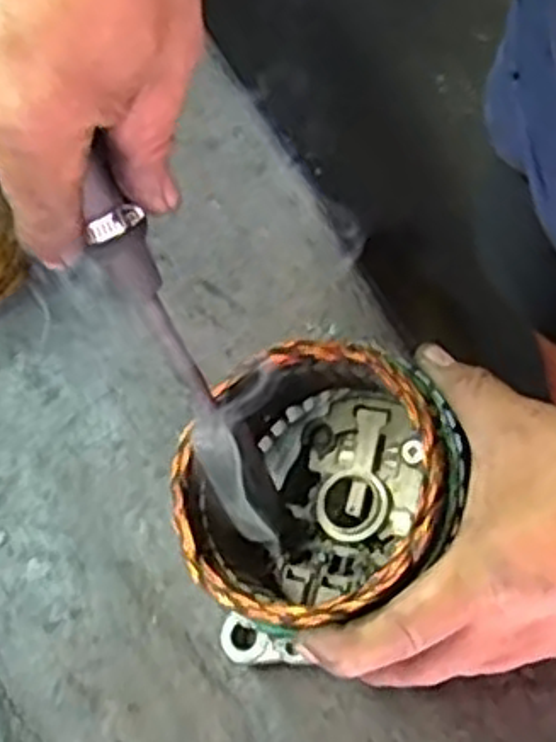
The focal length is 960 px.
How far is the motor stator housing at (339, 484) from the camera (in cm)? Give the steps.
Edges: (303, 340), (303, 664)
Real size: about 15.3 cm
Size in pixels = 664 - 340 = 324 px
Distance = focal length * real size / size in pixels = 960 * 15.3 / 324 = 45.3 cm
